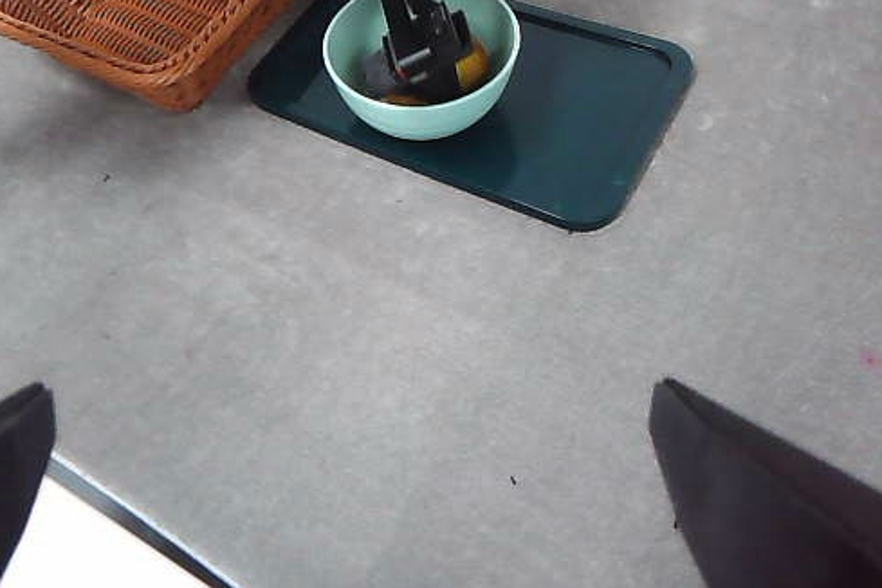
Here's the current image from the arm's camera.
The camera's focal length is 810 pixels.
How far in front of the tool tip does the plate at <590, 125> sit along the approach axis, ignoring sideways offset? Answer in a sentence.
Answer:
Measured along the approach axis, the fingertips are short of the plate at <590, 125> by 391 millimetres.
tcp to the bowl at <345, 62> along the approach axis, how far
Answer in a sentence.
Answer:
In the pointing direction, the distance still to close between the jaws and the bowl at <345, 62> is 411 millimetres.
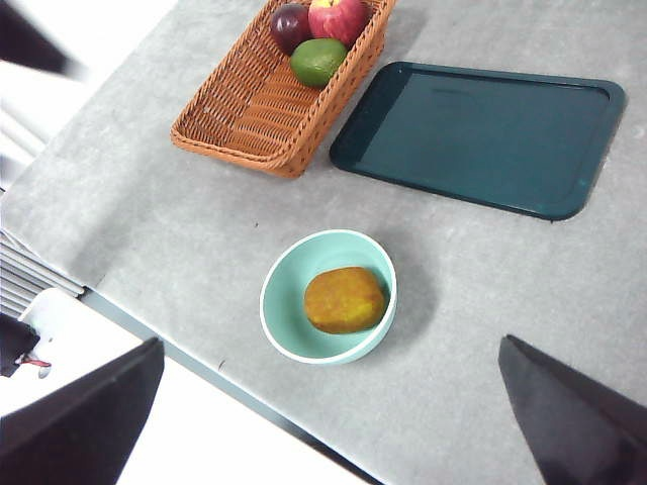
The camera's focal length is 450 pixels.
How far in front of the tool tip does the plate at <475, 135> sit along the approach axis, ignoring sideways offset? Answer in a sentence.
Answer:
Measured along the approach axis, the fingertips are short of the plate at <475, 135> by 369 millimetres.
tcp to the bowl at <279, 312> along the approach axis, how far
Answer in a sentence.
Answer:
In the pointing direction, the distance still to close between the jaws and the bowl at <279, 312> is 250 millimetres.
